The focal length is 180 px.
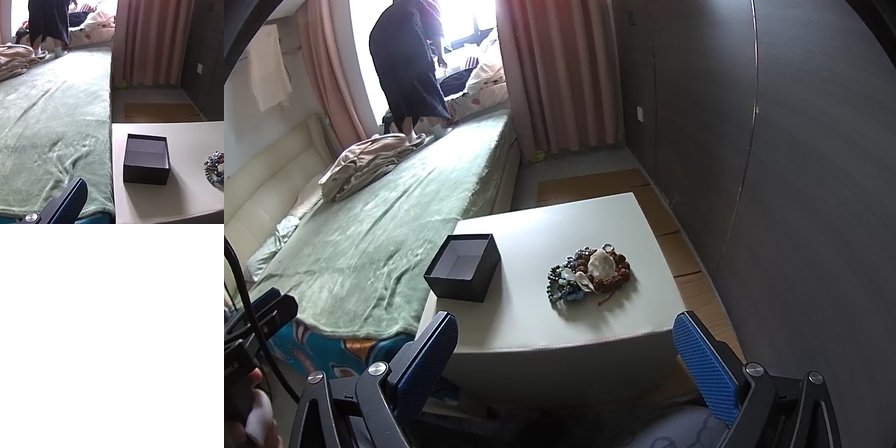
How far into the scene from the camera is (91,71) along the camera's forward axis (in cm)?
113.4

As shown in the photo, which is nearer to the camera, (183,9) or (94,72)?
(94,72)

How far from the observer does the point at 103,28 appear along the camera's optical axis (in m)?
1.815

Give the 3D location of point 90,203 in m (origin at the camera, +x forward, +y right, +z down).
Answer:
(0.349, -0.054, 0.191)

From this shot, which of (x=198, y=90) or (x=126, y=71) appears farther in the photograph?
(x=126, y=71)

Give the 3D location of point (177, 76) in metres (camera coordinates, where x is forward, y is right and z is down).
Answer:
(1.939, 0.727, -0.414)

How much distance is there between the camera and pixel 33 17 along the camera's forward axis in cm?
130.7

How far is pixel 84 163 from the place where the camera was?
0.461 metres

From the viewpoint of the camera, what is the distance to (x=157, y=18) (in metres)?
1.593

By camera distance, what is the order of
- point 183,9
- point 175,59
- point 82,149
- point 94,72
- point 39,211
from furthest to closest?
point 175,59, point 183,9, point 94,72, point 82,149, point 39,211

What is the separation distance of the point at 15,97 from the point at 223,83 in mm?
1353

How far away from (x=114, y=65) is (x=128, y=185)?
156.2 cm

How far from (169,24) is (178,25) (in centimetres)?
10.2

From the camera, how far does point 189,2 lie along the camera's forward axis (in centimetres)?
153.8

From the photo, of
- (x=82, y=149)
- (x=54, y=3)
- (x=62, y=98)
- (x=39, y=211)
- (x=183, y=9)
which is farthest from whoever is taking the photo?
(x=183, y=9)

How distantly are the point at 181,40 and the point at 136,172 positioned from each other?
1.749 m

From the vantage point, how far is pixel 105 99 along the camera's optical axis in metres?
0.791

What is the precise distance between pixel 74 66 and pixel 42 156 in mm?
890

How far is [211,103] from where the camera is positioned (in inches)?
52.01

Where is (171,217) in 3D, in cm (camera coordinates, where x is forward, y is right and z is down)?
(30.7, 11.0, 21.3)

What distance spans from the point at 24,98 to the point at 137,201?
74.3 centimetres

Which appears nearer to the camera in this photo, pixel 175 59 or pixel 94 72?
pixel 94 72

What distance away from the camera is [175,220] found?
11.75 inches
